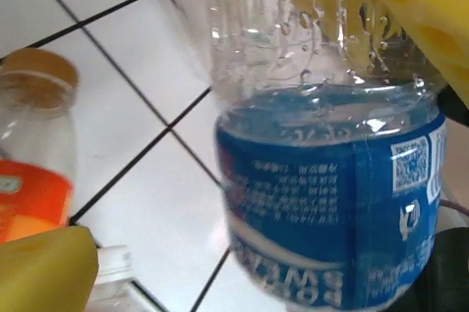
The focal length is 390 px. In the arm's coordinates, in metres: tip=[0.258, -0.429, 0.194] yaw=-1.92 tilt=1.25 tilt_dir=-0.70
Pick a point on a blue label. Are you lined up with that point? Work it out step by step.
Blue label: at (332, 223)
Spot straight below the gripper: (283, 246)
Gap right in the picture: about -0.002 m
Gap up in the picture: about 0.002 m
Picture right, in the arm's axes = (cos(yaw), sin(yaw)) = (cos(-1.92), sin(-1.92)) = (-0.342, -0.940)
Picture up, in the arm's axes = (-sin(yaw), cos(yaw)) = (0.940, -0.342)
Move = gap right * picture right + gap up * picture up = -0.002 * (-0.342, -0.940) + 0.002 * (0.940, -0.342) = (0.003, 0.001) m
New position = tip + move = (0.258, -0.429) + (0.003, 0.001) = (0.261, -0.428) m
Distance to move = sqrt(0.003^2 + 0.001^2) = 0.003 m
Lined up (within 0.02 m)? 0.003 < 0.02, so yes
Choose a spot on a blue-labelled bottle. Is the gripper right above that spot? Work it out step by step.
Blue-labelled bottle: at (330, 127)
Spot straight below the gripper: (283, 246)
Gap right in the picture: about -0.013 m (measured in the arm's xy plane; from this camera angle, the point appears right of the landing spot)
Gap up in the picture: about 0.018 m
Picture right, in the arm's axes = (cos(yaw), sin(yaw)) = (cos(-1.92), sin(-1.92)) = (-0.342, -0.940)
Picture up, in the arm's axes = (-sin(yaw), cos(yaw)) = (0.940, -0.342)
Move = gap right * picture right + gap up * picture up = -0.013 * (-0.342, -0.940) + 0.018 * (0.940, -0.342) = (0.021, 0.006) m
New position = tip + move = (0.258, -0.429) + (0.021, 0.006) = (0.279, -0.423) m
Distance to move = sqrt(0.021^2 + 0.006^2) = 0.022 m
Lined up (within 0.02 m)? 0.022 >= 0.02, so no
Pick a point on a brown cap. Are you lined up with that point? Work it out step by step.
Brown cap: at (29, 59)
Spot straight below the gripper: (283, 246)
Gap right in the picture: about -0.054 m
Gap up in the picture: about 0.114 m
Picture right, in the arm's axes = (cos(yaw), sin(yaw)) = (cos(-1.92), sin(-1.92)) = (-0.342, -0.940)
Picture up, in the arm's axes = (-sin(yaw), cos(yaw)) = (0.940, -0.342)
Move = gap right * picture right + gap up * picture up = -0.054 * (-0.342, -0.940) + 0.114 * (0.940, -0.342) = (0.126, 0.012) m
New position = tip + move = (0.258, -0.429) + (0.126, 0.012) = (0.384, -0.417) m
Distance to move = sqrt(0.126^2 + 0.012^2) = 0.127 m
Lined up (within 0.02 m)? 0.127 >= 0.02, so no
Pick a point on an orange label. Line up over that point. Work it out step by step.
Orange label: at (16, 200)
Spot straight below the gripper: (283, 246)
Gap right in the picture: about -0.036 m
Gap up in the picture: about 0.035 m
Picture right, in the arm's axes = (cos(yaw), sin(yaw)) = (cos(-1.92), sin(-1.92)) = (-0.342, -0.940)
Picture up, in the arm's axes = (-sin(yaw), cos(yaw)) = (0.940, -0.342)
Move = gap right * picture right + gap up * picture up = -0.036 * (-0.342, -0.940) + 0.035 * (0.940, -0.342) = (0.045, 0.022) m
New position = tip + move = (0.258, -0.429) + (0.045, 0.022) = (0.303, -0.407) m
Distance to move = sqrt(0.045^2 + 0.022^2) = 0.050 m
Lined up already (within 0.02 m)? 0.050 >= 0.02, so no
